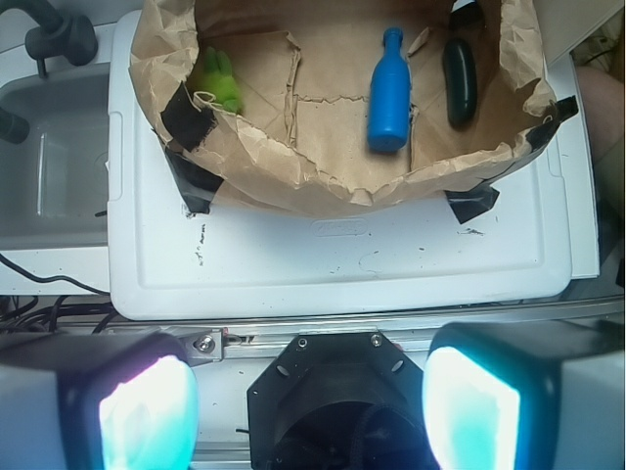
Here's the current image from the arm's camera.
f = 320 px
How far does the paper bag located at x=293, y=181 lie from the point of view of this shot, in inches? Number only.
6.1
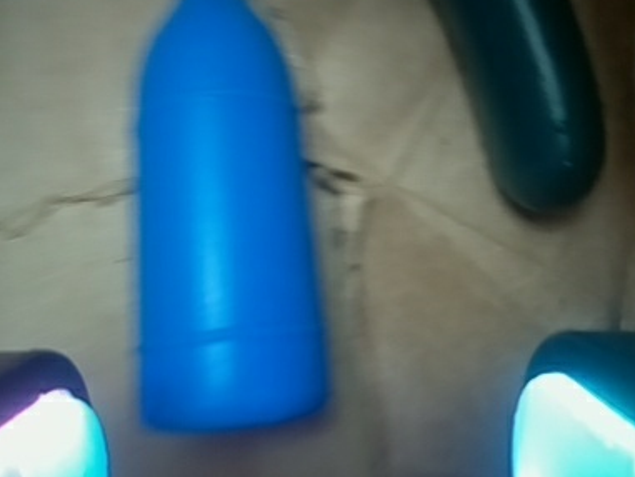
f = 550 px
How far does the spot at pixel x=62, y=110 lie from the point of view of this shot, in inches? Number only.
4.7
